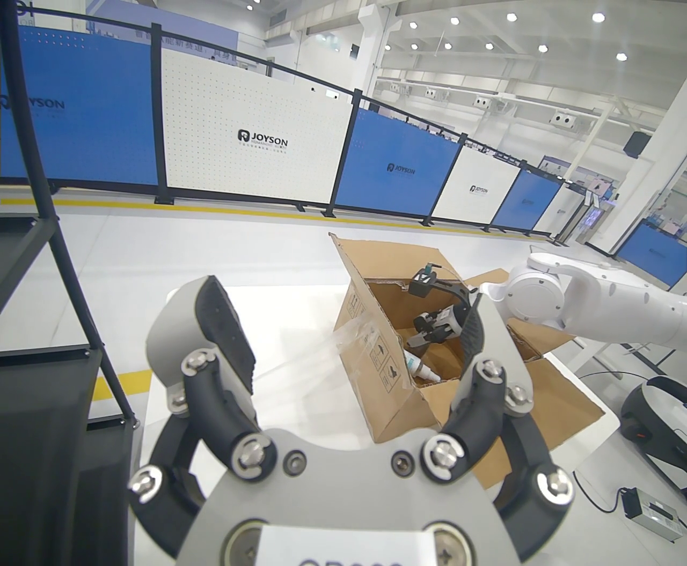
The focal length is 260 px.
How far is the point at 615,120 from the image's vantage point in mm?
4194

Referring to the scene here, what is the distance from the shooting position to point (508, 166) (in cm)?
330.4

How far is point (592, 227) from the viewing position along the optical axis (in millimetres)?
4678

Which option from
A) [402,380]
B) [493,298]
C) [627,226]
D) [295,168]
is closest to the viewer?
[402,380]

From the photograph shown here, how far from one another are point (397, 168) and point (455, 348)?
2544 mm

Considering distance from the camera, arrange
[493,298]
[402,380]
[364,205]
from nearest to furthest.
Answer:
1. [402,380]
2. [493,298]
3. [364,205]

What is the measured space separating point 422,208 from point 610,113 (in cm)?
451.5

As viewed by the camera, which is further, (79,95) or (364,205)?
(364,205)

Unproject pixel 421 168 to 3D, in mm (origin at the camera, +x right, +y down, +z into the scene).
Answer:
(810, -1289, 2857)

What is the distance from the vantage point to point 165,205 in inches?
80.66

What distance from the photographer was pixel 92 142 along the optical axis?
5.427 ft

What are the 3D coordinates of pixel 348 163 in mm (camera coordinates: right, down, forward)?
(-6, -1180, 2500)

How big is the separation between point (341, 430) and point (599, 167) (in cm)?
674.0

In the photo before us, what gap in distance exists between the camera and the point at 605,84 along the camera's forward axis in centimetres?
408.2

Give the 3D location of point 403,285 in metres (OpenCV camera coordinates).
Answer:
(0.116, 0.006, 0.546)

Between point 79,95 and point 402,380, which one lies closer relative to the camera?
point 402,380

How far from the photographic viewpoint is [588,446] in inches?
19.67

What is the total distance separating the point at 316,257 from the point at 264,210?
0.841 m

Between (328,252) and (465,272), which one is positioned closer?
(328,252)

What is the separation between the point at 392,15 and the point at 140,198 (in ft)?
18.949

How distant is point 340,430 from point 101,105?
8.035 feet

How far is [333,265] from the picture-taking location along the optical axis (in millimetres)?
2001

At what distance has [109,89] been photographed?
1.523 m
